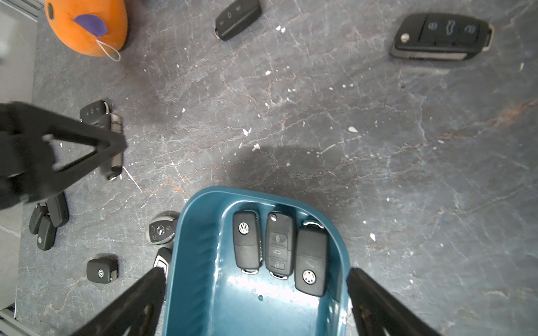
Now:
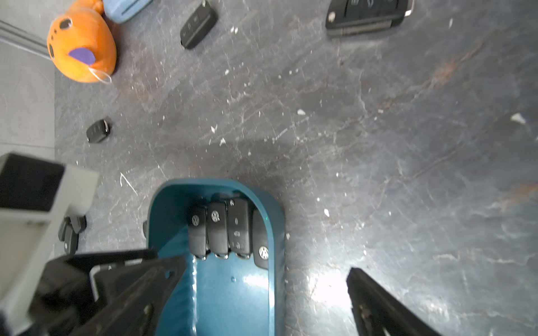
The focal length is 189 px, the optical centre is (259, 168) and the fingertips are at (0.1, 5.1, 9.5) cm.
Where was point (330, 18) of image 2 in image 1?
[402, 39]
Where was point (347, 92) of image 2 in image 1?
[406, 116]
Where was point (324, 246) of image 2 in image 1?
[367, 271]
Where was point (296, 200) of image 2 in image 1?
[338, 220]
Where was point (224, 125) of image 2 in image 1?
[259, 129]
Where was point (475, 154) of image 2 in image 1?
[534, 198]
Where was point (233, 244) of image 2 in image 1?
[270, 262]
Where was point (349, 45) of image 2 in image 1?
[413, 69]
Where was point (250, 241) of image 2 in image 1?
[293, 262]
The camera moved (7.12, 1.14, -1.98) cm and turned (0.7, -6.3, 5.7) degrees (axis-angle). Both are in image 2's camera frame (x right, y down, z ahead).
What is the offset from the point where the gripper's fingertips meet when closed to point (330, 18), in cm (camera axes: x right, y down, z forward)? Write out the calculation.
Same point in image 1: (402, 39)
Lens distortion: small
Without the rotation = (402, 39) rotated by (-0.7, 6.3, -5.7) degrees = (421, 15)
Disparity in x = 421 - 330 = 91 px
Pixels from centre = 421 - 259 = 162 px
Depth = (focal length × move right - pixels from centre × move ahead) / disparity = (189 × 7.12 - 162 × (-1.98)) / 91 = (1345.68 - (-320.76)) / 91 = 1666.44 / 91 = 18.3 cm
Right of the camera ≈ 7.0 cm
Down from the camera ≈ -13.5 cm
From the fingertips = (right, down, depth) - fingertips = (7.0, -13.5, 18.3) - (0.1, 5.1, 9.5) = (6.9, -18.6, 8.8) cm
Between the fingers? no
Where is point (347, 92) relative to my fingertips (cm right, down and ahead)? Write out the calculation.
Same point in image 1: (406, 116)
Lens distortion: small
Without the rotation = (406, 116) rotated by (-0.7, 6.3, -5.7) degrees = (435, 97)
Disparity in x = 435 - 347 = 88 px
Pixels from centre = 435 - 259 = 176 px
Depth = (focal length × move right - pixels from centre × move ahead) / disparity = (189 × 7.12 - 176 × (-1.98)) / 88 = (1345.68 - (-348.48)) / 88 = 1694.16 / 88 = 19.3 cm
Right of the camera ≈ 9.0 cm
Down from the camera ≈ -7.3 cm
From the fingertips = (right, down, depth) - fingertips = (9.0, -7.3, 19.3) - (0.1, 5.1, 9.5) = (8.9, -12.4, 9.8) cm
Between the fingers? no
